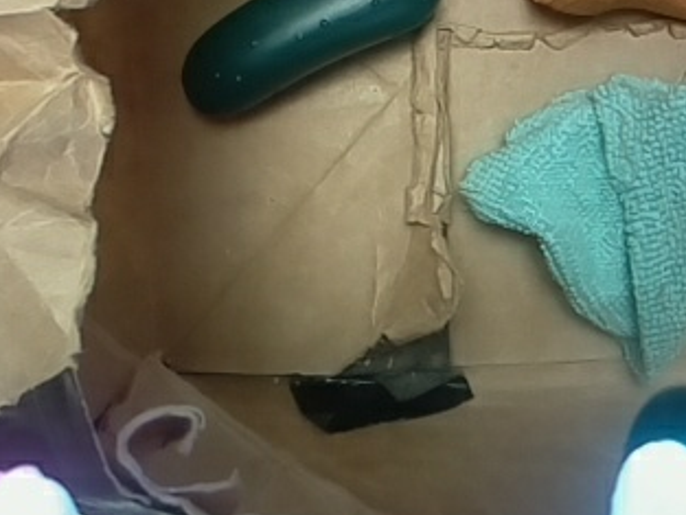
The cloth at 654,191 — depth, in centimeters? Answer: 17.3 centimeters
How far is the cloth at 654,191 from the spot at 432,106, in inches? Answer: 2.4 inches
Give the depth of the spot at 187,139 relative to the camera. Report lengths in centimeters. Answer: 20.6 centimeters
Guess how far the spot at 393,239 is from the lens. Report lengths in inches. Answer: 8.0 inches
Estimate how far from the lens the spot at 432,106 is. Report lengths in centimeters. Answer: 19.6 centimeters
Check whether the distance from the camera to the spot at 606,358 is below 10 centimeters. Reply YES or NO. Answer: NO
